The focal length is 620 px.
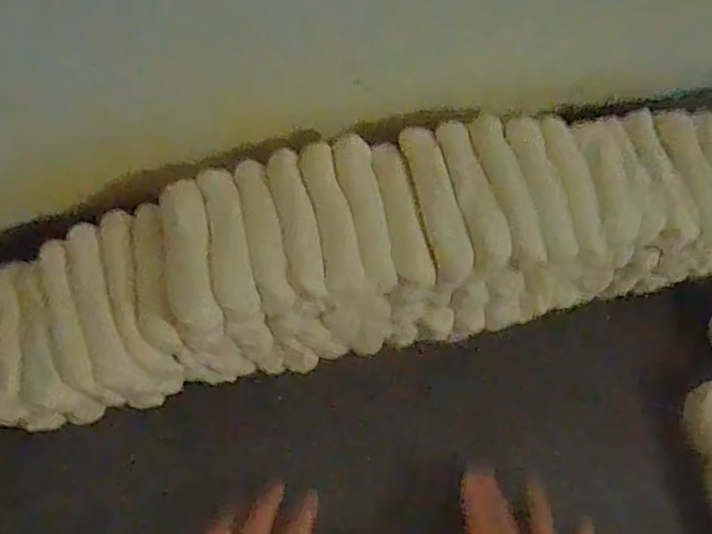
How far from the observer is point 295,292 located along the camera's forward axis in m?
0.43

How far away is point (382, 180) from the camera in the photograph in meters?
0.46

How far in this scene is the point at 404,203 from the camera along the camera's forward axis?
1.478 ft

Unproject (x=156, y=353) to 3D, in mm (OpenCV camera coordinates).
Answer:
(-146, 63, 455)

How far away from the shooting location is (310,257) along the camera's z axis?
1.390 feet

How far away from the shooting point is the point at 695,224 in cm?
48.8

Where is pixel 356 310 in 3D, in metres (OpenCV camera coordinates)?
(0.001, 0.033, 0.478)

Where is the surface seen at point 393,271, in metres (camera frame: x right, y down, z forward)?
(0.026, 0.003, 0.438)

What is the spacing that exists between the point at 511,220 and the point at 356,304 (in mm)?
129

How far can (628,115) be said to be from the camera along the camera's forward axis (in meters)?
0.53

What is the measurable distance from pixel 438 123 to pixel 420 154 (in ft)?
0.10

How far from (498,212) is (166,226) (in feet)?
0.79

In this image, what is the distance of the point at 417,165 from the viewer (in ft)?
1.52

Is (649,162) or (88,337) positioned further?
(649,162)

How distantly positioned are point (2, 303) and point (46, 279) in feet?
0.17

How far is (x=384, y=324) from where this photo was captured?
0.51m

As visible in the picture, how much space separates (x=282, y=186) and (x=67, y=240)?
17.5cm

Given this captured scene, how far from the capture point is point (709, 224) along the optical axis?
48.7 cm

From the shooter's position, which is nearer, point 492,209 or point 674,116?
point 492,209

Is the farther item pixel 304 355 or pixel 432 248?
pixel 304 355

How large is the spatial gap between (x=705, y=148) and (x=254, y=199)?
14.49 inches
